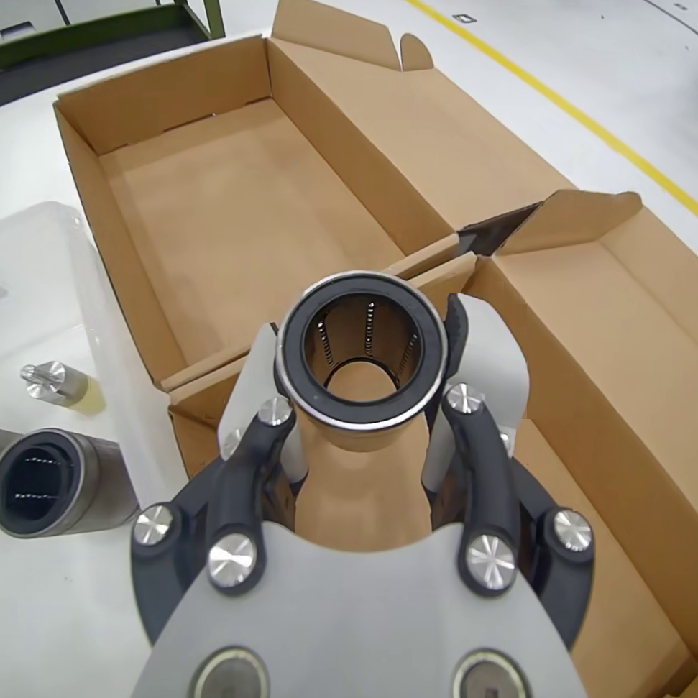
<question>is a 6 cm opening between the fingers too small for the small pin near (55, 383)? (yes/no)</question>
<answer>no</answer>
<question>which direction does the small pin near (55, 383) have to move sideways to be centered in the pic?</question>
<answer>right</answer>
<question>Tell me whether the small pin near (55, 383) needs to go down or up in the image to reach the tray near (0, 260).</question>
<answer>up</answer>
